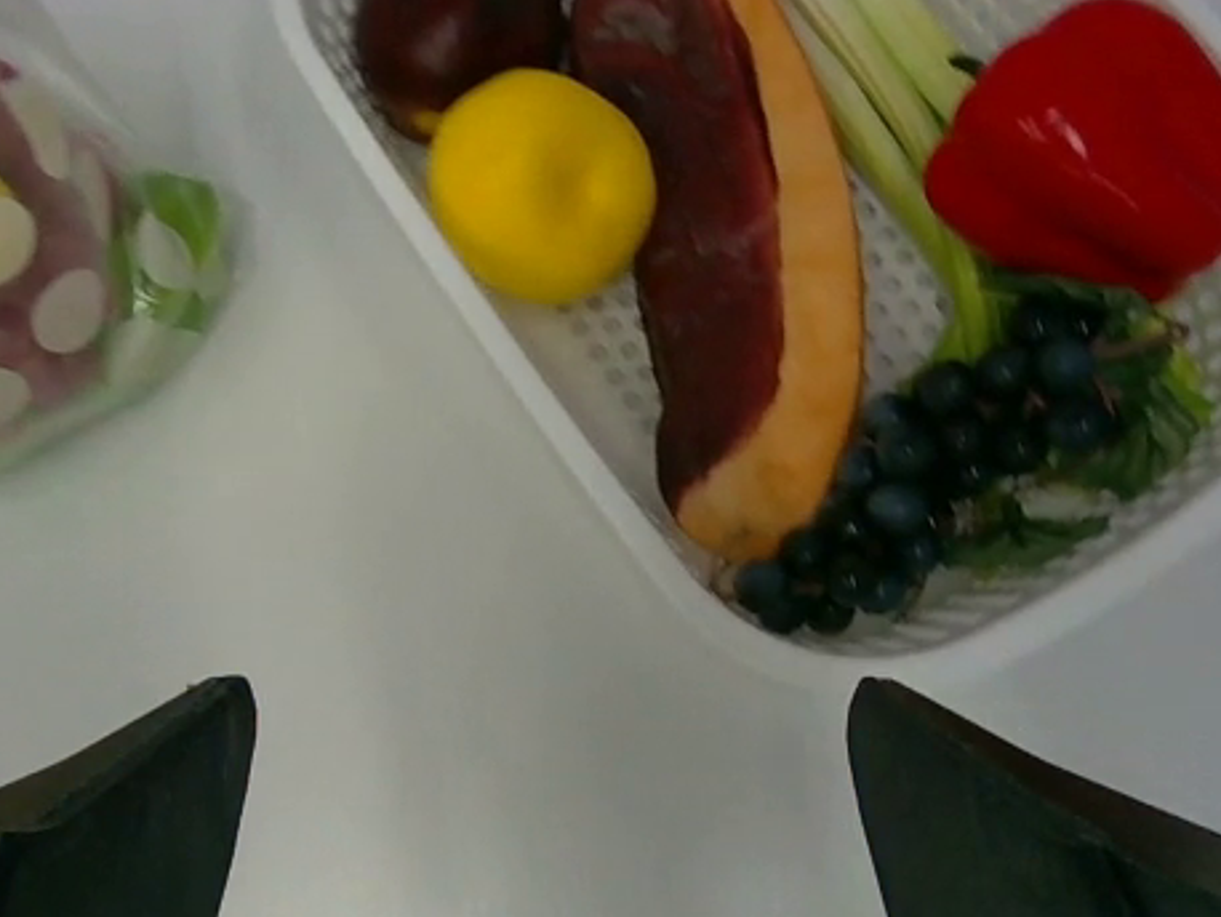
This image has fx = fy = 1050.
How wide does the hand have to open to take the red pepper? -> Around 8.8 cm.
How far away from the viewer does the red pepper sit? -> Around 29.9 cm.
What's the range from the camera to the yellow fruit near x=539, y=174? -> Around 33.3 cm.
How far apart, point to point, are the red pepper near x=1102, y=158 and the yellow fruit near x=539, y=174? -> Around 16.7 cm.
